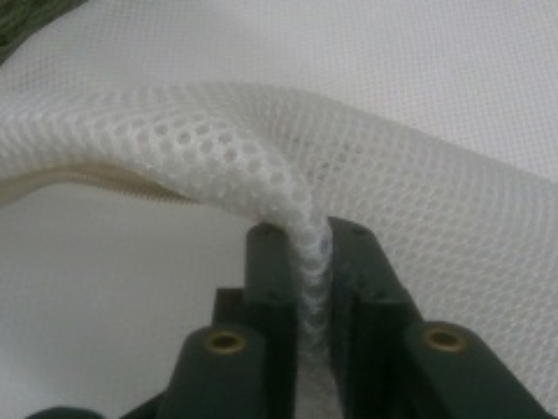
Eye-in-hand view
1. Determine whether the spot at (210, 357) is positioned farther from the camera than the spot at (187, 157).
No
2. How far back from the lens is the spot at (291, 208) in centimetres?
9.9
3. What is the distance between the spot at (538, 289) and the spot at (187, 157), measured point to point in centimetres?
11.9
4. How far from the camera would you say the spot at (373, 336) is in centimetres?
7.7
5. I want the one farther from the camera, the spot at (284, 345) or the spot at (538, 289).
spot at (538, 289)
